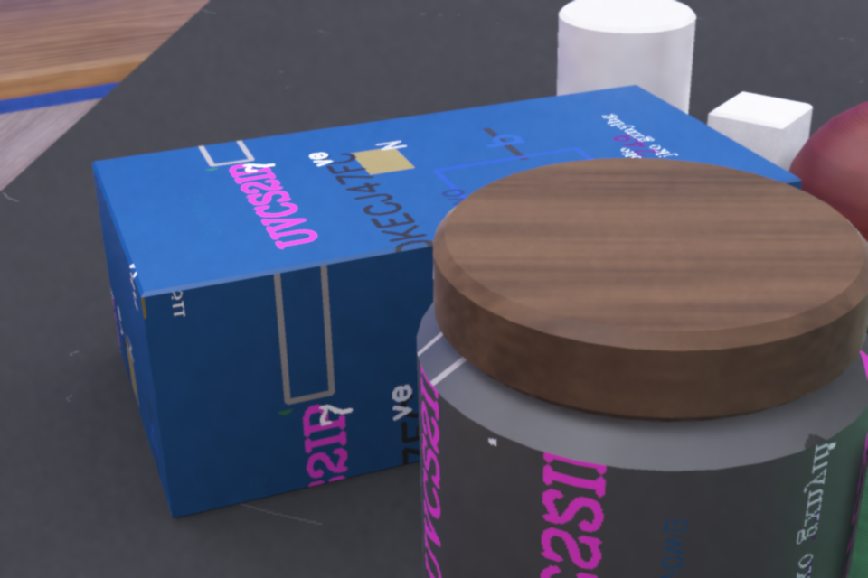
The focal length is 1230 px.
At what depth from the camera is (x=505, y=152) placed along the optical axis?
13.11 inches

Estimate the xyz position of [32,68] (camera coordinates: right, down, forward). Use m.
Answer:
(-0.484, -0.266, 1.486)

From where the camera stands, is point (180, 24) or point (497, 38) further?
point (180, 24)

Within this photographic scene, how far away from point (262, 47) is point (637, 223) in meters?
0.470

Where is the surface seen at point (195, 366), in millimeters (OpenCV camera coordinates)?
(-53, 17, 274)

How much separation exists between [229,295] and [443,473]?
0.286 feet

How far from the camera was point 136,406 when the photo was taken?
13.15 inches

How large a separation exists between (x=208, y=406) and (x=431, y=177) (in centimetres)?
8.4

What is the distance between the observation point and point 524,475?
185 mm

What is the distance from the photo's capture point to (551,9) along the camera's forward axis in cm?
70.2

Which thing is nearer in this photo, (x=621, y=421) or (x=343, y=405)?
(x=621, y=421)

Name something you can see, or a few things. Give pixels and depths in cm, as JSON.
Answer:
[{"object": "jar", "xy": [643, 377], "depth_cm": 17.3}]

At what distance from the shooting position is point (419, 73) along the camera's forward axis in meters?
0.598

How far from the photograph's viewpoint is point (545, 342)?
0.578 feet

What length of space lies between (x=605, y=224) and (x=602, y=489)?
0.047 m

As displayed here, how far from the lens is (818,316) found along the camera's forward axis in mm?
176

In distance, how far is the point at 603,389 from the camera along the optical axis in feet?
0.576

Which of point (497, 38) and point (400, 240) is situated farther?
point (497, 38)
